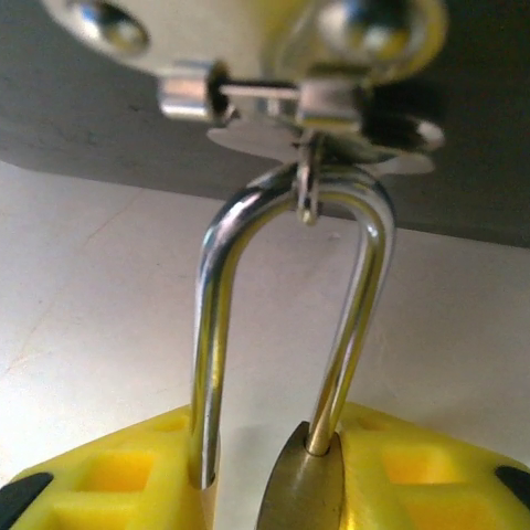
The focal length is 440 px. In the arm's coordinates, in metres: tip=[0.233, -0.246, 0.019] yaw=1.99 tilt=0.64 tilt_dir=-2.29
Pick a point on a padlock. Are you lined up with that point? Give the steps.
Padlock: at (301, 490)
Going straight down, the gripper lands at: (283, 418)
Error right in the image ≈ 0.010 m
Error up in the image ≈ -0.007 m
Image right, in the arm's axes = (cos(yaw), sin(yaw)) = (cos(1.99), sin(1.99)) = (-0.407, 0.913)
Image up, in the arm's axes = (-sin(yaw), cos(yaw)) = (-0.913, -0.407)
Move = error right · image right + error up · image up = 0.010 · (-0.407, 0.913) + (-0.007) · (-0.913, -0.407) = (0.002, 0.012) m
Goal = tip + move = (0.233, -0.246) + (0.002, 0.012) = (0.235, -0.234) m
Distance to move = √(0.002² + 0.012²) = 0.012 m
Lined up (within 0.02 m)? 0.012 < 0.02, so yes
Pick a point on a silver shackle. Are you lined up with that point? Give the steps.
Silver shackle: at (209, 332)
Going straight down, the gripper lands at: (283, 418)
Error right in the image ≈ 0.003 m
Error up in the image ≈ 0.021 m
Image right, in the arm's axes = (cos(yaw), sin(yaw)) = (cos(1.99), sin(1.99)) = (-0.407, 0.913)
Image up, in the arm's axes = (-sin(yaw), cos(yaw)) = (-0.913, -0.407)
Move = error right · image right + error up · image up = 0.003 · (-0.407, 0.913) + 0.021 · (-0.913, -0.407) = (-0.020, -0.006) m
Goal = tip + move = (0.233, -0.246) + (-0.020, -0.006) = (0.213, -0.252) m
Distance to move = √((-0.020)² + (-0.006)²) = 0.021 m
Lined up (within 0.02 m)? 0.021 ≥ 0.02, so no
